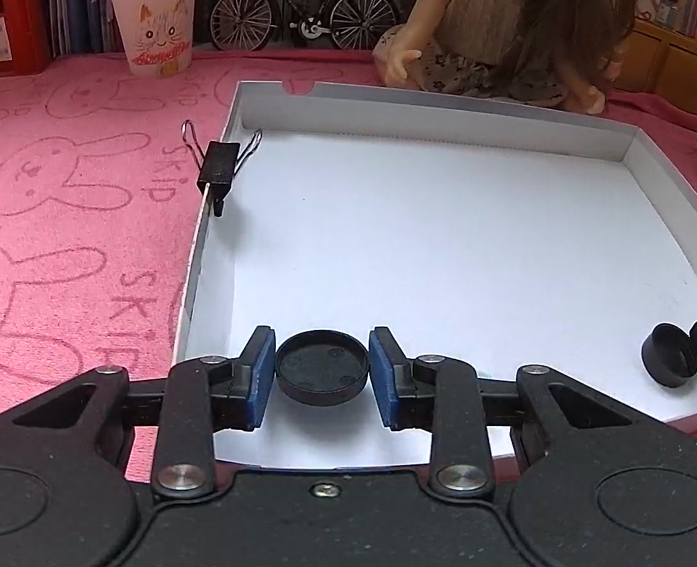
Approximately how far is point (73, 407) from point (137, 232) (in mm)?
157

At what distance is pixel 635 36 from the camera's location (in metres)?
0.383

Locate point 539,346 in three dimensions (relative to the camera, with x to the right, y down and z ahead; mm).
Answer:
(88, 31, 207)

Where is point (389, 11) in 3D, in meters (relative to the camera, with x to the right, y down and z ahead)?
(0.039, -0.240, 0.374)

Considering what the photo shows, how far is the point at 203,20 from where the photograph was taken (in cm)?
36.7

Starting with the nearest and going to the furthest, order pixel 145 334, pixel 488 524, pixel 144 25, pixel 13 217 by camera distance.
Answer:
1. pixel 488 524
2. pixel 145 334
3. pixel 13 217
4. pixel 144 25

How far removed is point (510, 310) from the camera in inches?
8.62

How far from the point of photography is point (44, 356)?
0.554ft

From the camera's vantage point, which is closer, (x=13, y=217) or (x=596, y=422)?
(x=596, y=422)

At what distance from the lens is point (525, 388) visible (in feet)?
0.304

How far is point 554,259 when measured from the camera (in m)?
0.246

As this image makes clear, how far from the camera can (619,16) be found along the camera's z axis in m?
0.272

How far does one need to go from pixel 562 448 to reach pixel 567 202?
0.826 feet

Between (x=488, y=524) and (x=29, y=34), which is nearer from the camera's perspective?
(x=488, y=524)

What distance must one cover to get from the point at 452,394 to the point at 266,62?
1.161ft

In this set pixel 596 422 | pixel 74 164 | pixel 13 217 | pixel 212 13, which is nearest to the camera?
pixel 596 422

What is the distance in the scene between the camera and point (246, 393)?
0.102 m

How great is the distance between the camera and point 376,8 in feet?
1.224

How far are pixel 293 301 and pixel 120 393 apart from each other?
0.121 m

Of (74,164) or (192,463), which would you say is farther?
(74,164)

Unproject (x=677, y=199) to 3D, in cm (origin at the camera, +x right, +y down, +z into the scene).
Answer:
(23.2, -5.0, 27.3)

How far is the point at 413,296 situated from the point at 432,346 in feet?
0.091

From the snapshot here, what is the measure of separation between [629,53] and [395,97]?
0.314 m
